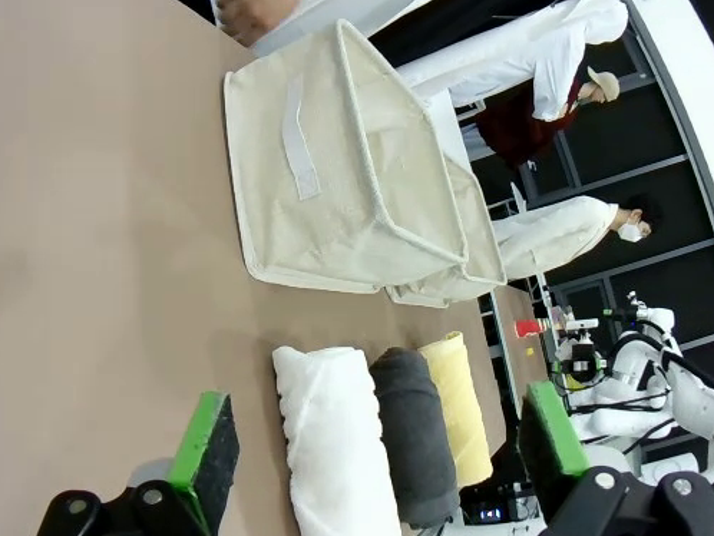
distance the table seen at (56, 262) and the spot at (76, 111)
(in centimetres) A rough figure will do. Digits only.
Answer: 11
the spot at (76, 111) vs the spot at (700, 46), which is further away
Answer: spot at (700, 46)
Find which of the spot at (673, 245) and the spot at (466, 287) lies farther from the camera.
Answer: spot at (673, 245)
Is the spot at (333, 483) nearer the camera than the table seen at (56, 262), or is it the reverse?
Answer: table seen at (56, 262)
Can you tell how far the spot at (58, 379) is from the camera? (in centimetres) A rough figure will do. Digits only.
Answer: 25
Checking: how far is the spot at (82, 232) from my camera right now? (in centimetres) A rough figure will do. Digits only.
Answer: 30
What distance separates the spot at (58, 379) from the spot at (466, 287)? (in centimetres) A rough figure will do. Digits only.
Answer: 65
